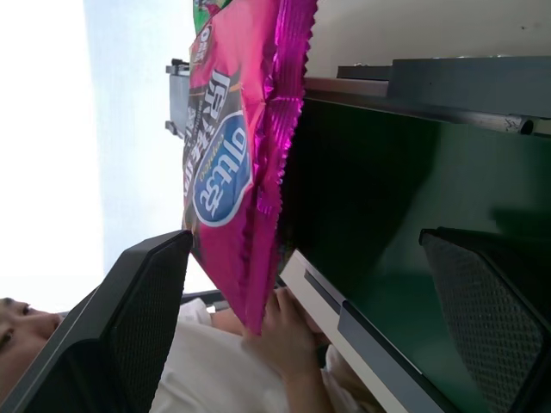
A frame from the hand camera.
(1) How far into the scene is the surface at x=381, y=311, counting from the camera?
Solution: About 13.0 cm from the camera.
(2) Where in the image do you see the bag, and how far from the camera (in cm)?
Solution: x=232, y=163, 12.1 cm
